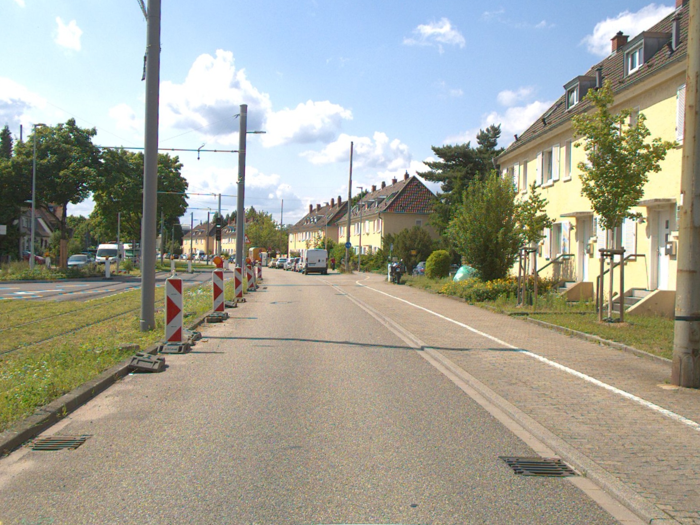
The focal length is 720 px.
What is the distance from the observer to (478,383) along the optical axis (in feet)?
29.1

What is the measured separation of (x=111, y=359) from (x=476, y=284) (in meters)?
18.3

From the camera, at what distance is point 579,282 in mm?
24239

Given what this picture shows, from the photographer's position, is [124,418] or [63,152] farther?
[63,152]

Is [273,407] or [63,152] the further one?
[63,152]

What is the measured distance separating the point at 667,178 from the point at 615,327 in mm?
6344

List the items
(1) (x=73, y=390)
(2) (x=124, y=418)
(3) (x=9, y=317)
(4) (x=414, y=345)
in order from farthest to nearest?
(3) (x=9, y=317) → (4) (x=414, y=345) → (1) (x=73, y=390) → (2) (x=124, y=418)

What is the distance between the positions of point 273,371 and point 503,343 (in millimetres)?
5170

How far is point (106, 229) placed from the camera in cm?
7638

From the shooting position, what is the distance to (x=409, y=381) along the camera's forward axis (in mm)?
9031

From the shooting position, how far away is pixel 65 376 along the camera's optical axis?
28.0 ft

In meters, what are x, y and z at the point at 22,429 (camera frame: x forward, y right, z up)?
(6.16, -2.83, -1.37)

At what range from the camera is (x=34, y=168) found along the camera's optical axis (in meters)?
41.3

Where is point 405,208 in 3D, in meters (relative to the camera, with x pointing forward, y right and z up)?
(77.41, 6.03, 5.50)

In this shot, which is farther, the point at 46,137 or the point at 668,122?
the point at 46,137

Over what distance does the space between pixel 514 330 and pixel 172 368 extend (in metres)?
8.05

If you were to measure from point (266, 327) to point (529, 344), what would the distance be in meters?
5.65

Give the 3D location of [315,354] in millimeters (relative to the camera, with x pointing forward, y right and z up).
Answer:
(11265, -549, -1376)

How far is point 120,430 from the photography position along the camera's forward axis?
21.2 feet

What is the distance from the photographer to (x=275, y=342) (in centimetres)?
1281

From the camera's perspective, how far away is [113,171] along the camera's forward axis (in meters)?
50.8

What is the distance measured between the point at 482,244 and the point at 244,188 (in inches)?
744

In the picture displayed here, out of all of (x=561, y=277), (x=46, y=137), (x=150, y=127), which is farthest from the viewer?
(x=46, y=137)
